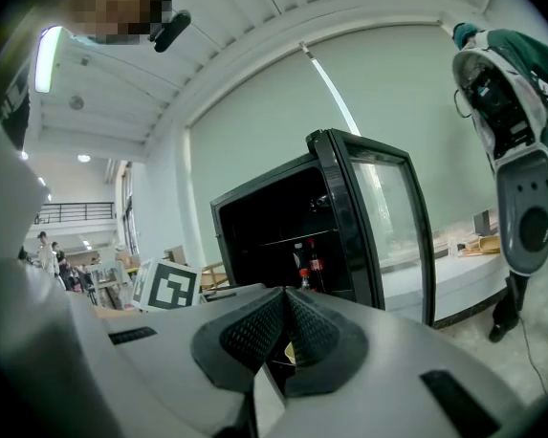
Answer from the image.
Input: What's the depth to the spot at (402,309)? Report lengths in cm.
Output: about 56.3 centimetres
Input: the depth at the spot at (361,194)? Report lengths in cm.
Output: about 19.0 centimetres
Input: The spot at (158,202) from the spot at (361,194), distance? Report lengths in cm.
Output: about 237.8 centimetres
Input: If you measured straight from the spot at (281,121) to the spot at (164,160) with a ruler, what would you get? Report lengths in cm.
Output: about 171.2 centimetres
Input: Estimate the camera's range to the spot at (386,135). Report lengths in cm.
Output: about 73.0 centimetres
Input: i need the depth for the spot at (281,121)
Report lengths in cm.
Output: about 108.2 centimetres
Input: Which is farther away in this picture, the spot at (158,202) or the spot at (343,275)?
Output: the spot at (158,202)
